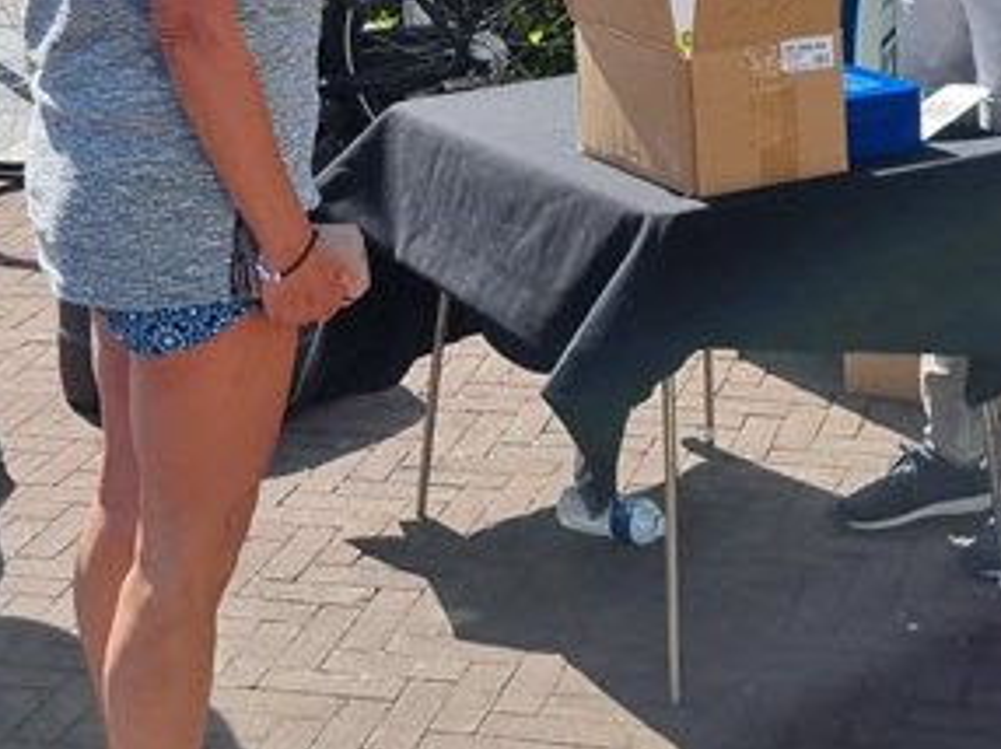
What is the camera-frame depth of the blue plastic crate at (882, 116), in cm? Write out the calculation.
Opposite edges: (862, 66), (862, 169)
True span across the view ≈ 15.9 cm
Span in the image = 169 - 66 = 103 px
Focal length ≈ 2480 px
Depth = focal length · true span / span in the image = 2480 · 15.9 / 103 = 382.8 cm
